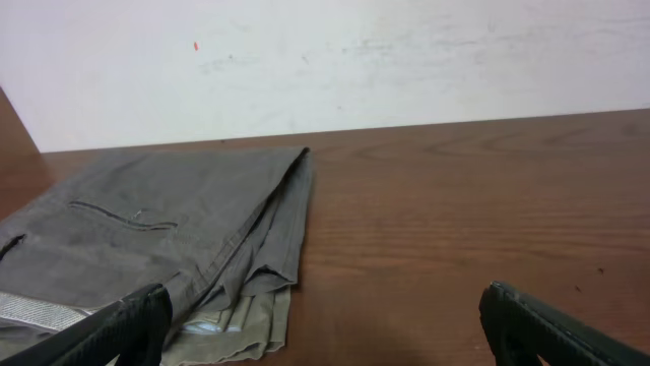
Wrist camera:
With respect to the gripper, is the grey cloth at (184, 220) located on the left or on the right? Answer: Left.
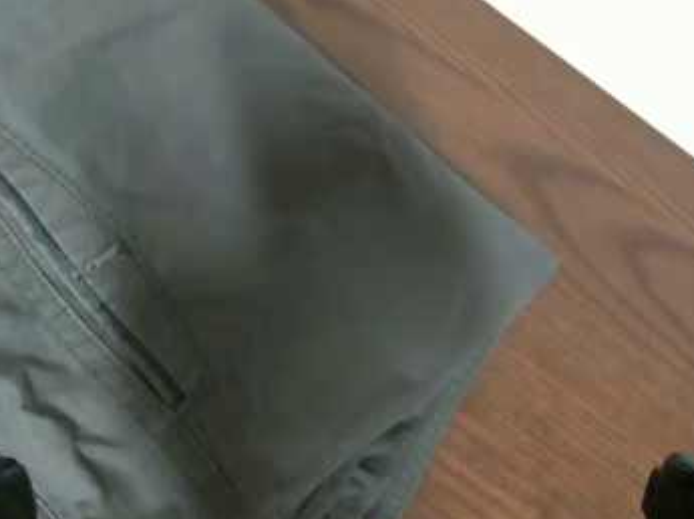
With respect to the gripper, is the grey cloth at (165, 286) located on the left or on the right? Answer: Left.
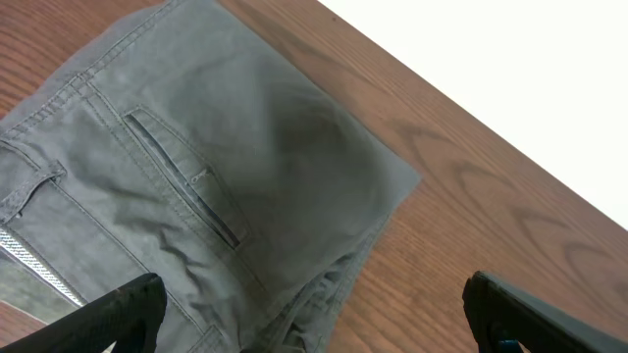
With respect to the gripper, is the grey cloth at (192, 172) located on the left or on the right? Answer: Left.
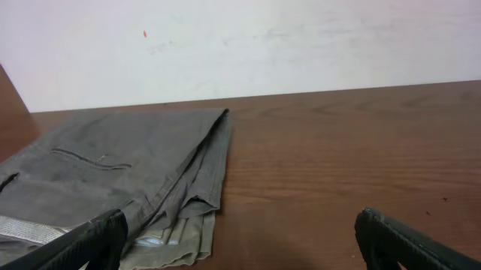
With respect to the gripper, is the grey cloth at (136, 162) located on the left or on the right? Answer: Left.
